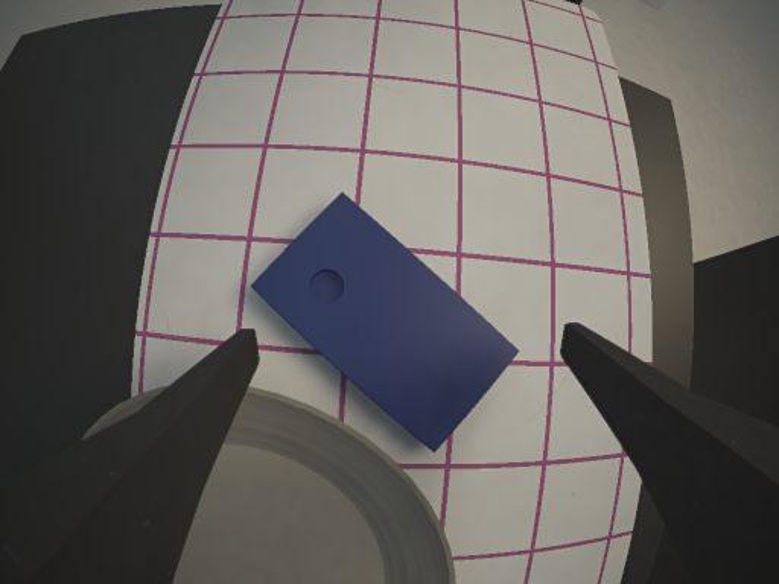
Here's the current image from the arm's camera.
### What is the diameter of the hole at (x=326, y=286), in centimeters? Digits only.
1.4

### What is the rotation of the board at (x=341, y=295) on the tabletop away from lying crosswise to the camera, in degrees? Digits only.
42

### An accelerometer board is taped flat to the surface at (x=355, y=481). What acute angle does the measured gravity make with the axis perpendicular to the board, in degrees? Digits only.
35

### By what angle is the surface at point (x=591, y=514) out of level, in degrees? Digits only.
0

